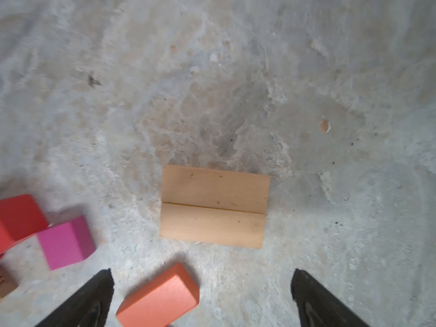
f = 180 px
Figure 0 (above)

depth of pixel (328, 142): 14.6 centimetres
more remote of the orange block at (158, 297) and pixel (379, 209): pixel (379, 209)
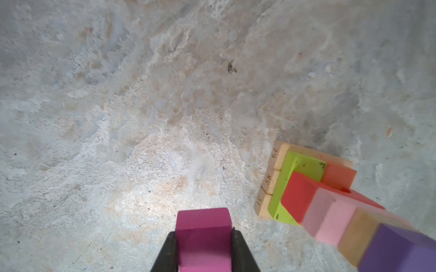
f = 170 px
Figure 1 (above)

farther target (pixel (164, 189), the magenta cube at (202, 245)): pixel (164, 189)
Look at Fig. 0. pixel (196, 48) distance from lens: 13.8 centimetres
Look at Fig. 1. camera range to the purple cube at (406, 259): 8.5 centimetres
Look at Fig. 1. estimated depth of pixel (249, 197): 18.5 centimetres
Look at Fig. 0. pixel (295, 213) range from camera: 14.7 centimetres
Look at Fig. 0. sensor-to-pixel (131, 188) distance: 13.9 centimetres
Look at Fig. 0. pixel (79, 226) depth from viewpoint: 12.9 centimetres
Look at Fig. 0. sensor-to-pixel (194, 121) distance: 14.0 centimetres
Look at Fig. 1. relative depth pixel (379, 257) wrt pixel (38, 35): -4.4 centimetres
